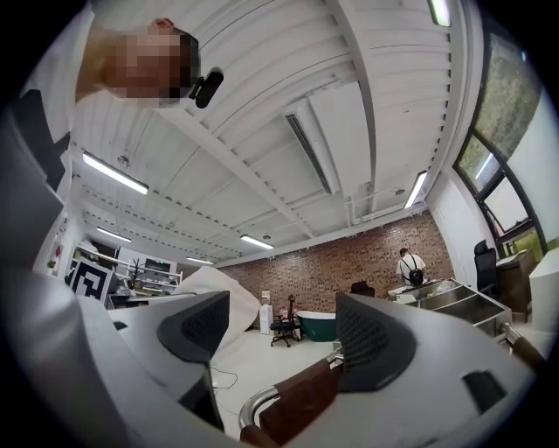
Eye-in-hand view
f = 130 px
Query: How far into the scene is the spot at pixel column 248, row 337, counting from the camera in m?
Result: Around 2.97 m
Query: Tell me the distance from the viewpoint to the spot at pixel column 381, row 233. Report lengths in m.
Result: Around 2.99 m
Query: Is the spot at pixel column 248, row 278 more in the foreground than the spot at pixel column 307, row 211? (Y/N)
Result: N
